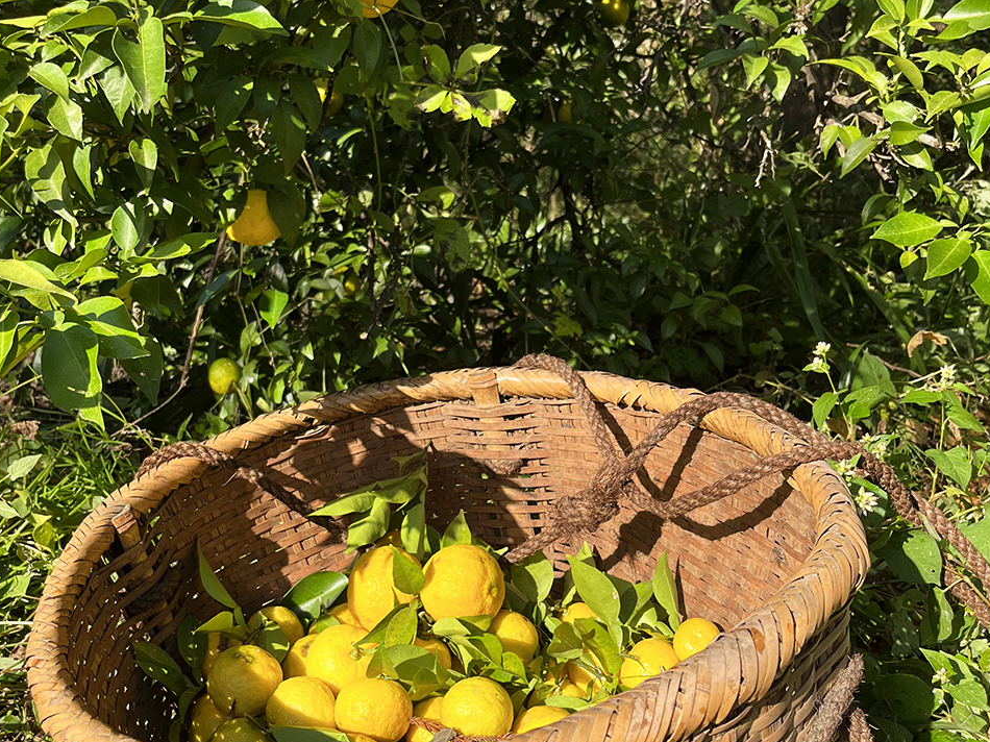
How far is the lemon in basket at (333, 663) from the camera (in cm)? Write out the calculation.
Opposite edges: (336, 624), (336, 693)
Physical span ≈ 7.4 cm
Span in pixels = 693 − 624 = 69 px
Focal length ≈ 1070 px
Depth = focal length × physical span ÷ span in pixels = 1070 × 7.4 ÷ 69 = 114.8 cm
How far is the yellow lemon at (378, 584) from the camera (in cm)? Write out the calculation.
Opposite edges: (373, 547), (373, 627)
Physical span ≈ 9.2 cm
Span in pixels = 627 − 547 = 80 px
Depth = focal length × physical span ÷ span in pixels = 1070 × 9.2 ÷ 80 = 123.0 cm
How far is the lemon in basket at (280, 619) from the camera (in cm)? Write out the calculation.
Opposite edges: (267, 605), (301, 637)
Physical span ≈ 5.7 cm
Span in pixels = √((301 − 267)² + (637 − 605)²) = 47 px
Depth = focal length × physical span ÷ span in pixels = 1070 × 5.7 ÷ 47 = 129.8 cm
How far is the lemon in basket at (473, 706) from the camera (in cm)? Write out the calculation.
Opposite edges: (442, 706), (513, 707)
Physical span ≈ 6.8 cm
Span in pixels = √((513 − 442)² + (707 − 706)²) = 71 px
Depth = focal length × physical span ÷ span in pixels = 1070 × 6.8 ÷ 71 = 102.5 cm
